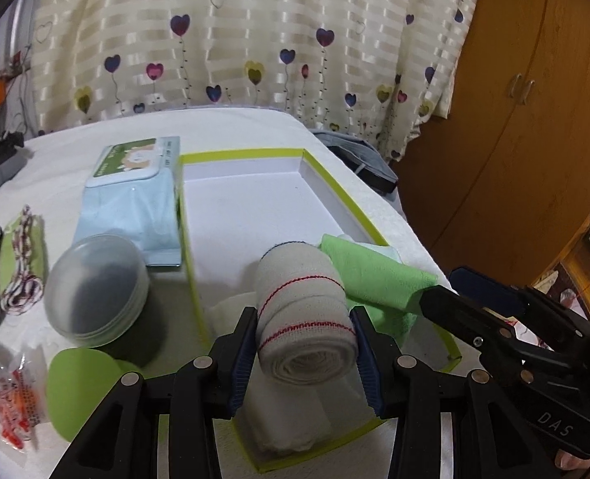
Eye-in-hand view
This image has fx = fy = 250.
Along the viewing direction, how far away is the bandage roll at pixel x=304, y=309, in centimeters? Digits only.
9.8
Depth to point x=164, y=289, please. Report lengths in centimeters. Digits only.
17.1
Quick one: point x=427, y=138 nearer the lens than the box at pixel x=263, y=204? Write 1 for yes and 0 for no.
0
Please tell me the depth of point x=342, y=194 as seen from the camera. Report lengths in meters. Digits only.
0.251
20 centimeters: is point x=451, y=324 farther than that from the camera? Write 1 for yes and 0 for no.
0
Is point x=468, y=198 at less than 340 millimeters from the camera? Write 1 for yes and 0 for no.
0
